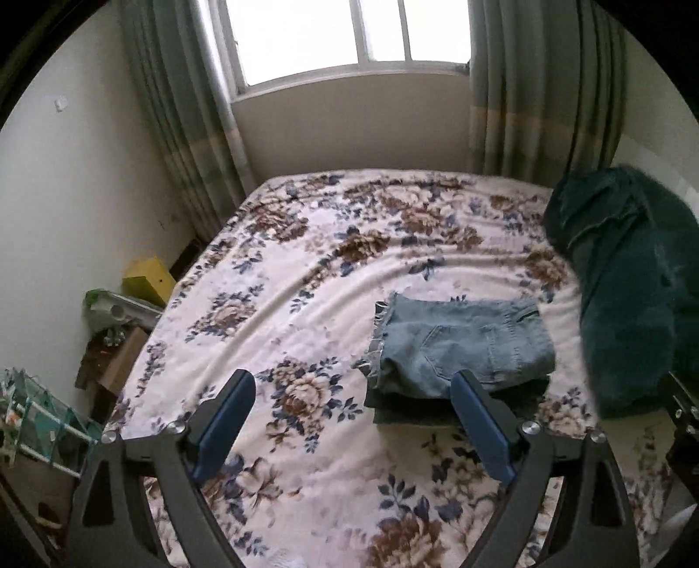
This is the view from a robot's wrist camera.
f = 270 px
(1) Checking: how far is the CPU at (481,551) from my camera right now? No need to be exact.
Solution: No CPU visible.
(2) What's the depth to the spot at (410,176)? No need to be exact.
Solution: About 1.18 m.
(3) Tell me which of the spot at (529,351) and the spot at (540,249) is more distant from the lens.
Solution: The spot at (540,249).
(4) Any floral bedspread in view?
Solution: Yes.
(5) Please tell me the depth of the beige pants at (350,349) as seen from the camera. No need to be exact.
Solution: Not in this picture.
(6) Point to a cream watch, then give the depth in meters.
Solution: Not visible.
